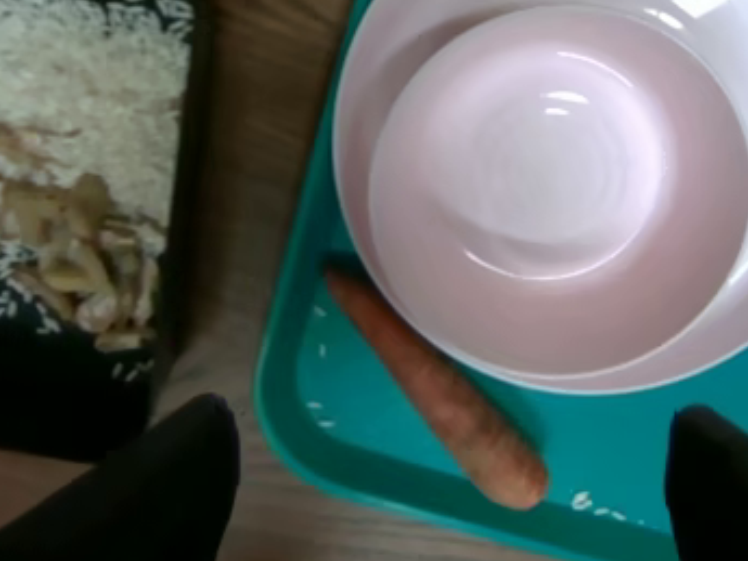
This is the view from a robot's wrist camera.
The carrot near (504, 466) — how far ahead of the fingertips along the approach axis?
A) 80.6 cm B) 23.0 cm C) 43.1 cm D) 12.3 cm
D)
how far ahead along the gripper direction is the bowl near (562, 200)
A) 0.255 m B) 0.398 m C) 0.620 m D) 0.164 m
D)
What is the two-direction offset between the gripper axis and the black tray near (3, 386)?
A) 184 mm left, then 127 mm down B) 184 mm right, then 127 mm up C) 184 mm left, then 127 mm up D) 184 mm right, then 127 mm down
A)
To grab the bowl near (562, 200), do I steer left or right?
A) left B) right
B)
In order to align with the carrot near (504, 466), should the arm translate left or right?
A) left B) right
B)
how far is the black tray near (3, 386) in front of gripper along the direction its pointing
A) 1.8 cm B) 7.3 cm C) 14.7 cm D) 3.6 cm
C)
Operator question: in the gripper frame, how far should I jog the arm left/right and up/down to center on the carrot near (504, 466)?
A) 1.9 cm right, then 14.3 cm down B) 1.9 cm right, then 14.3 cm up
A)
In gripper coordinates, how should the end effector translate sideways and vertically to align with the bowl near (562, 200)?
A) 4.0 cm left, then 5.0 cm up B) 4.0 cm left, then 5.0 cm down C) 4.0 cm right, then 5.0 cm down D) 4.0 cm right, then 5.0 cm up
C)
